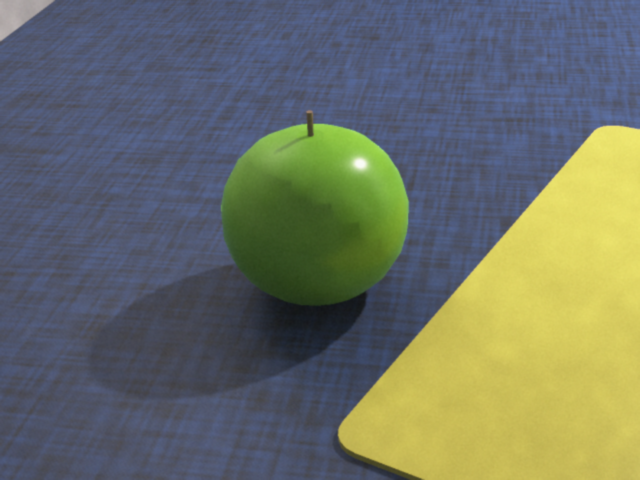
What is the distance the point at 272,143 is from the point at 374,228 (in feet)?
0.18

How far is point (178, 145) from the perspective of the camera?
567mm

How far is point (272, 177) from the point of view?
0.39m

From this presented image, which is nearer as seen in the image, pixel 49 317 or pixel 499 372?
pixel 499 372

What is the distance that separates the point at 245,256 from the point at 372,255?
5.0 centimetres

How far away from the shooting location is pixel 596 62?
25.51 inches

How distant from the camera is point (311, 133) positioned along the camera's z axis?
1.308 ft

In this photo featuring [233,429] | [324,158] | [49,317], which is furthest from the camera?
[49,317]

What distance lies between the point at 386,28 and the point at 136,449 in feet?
1.47

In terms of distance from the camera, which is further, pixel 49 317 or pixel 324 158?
pixel 49 317

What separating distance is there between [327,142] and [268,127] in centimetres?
19.2

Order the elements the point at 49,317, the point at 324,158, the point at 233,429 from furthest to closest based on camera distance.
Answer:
the point at 49,317 → the point at 324,158 → the point at 233,429

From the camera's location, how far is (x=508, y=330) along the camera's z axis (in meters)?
0.40

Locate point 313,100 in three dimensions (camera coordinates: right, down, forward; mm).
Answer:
(-4, -85, 614)

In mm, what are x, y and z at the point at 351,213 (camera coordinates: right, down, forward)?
(12, -10, 383)

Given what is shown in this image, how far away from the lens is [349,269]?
0.39 meters

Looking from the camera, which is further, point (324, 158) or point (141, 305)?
point (141, 305)

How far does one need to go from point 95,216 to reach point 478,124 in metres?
0.22

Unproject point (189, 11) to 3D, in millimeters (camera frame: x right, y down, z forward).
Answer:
(-100, -176, 776)

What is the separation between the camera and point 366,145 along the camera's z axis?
0.40 m

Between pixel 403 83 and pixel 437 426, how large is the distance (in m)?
0.32

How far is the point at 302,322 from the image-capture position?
41.4 centimetres

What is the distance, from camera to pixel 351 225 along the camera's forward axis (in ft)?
1.26
